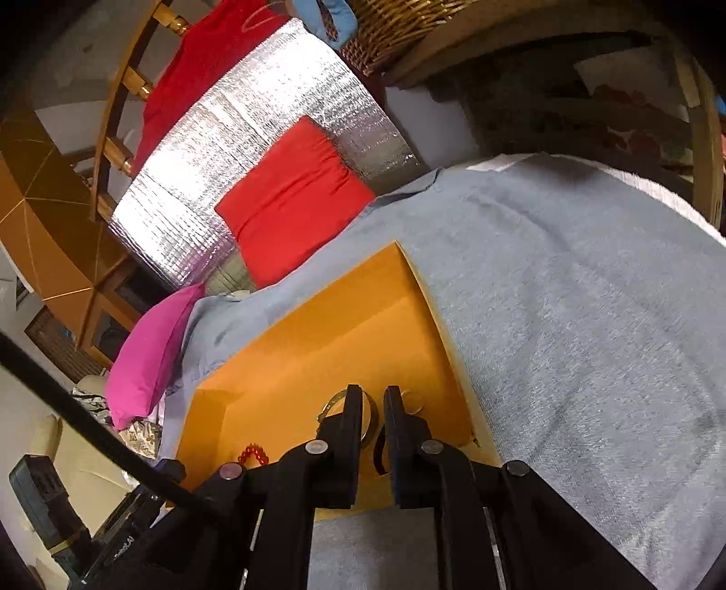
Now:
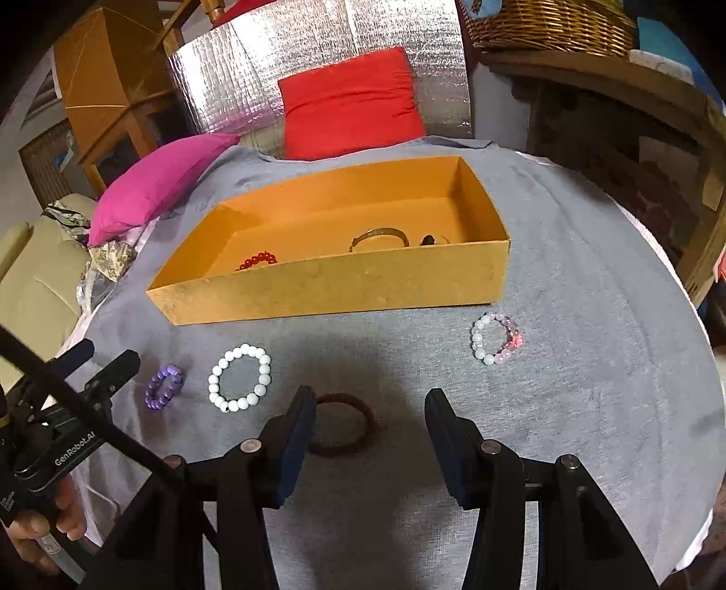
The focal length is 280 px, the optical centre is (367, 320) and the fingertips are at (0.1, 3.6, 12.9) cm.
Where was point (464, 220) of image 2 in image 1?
[429, 326]
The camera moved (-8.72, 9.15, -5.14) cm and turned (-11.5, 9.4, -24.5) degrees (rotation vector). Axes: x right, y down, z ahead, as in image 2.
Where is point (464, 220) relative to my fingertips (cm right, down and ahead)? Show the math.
In image 1: (429, 326)
Lens distortion: too large to triangulate
Depth by eye ≈ 29.0 cm
Right of the camera ≈ 11.0 cm
Down from the camera ≈ -11.4 cm
Offset = (right, down, depth) - fingertips = (11.0, -11.4, 29.0) - (0.1, 3.6, 12.9) = (10.9, -15.0, 16.1) cm
Would the fingertips close on that exact spot? no
